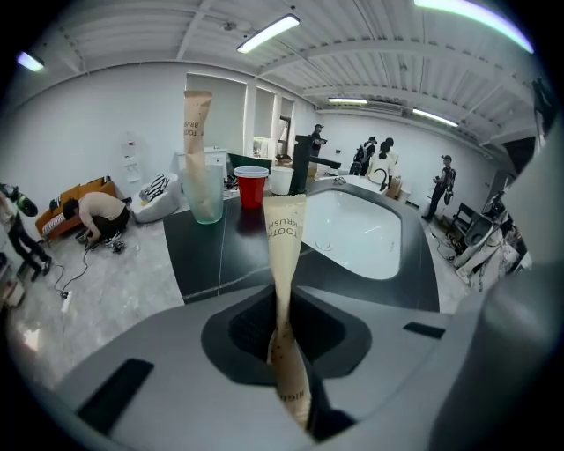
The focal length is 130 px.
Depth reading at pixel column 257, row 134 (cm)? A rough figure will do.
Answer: 336 cm
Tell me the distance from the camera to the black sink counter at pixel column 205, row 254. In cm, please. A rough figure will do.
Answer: 18 cm
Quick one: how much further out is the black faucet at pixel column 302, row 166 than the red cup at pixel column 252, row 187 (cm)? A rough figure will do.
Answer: 11 cm
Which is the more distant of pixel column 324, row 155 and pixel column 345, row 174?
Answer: pixel column 324, row 155
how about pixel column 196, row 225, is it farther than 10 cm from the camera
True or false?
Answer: true
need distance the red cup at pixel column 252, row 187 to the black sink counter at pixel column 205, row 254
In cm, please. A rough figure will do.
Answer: 18 cm
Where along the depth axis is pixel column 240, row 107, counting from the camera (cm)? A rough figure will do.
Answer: 256 cm
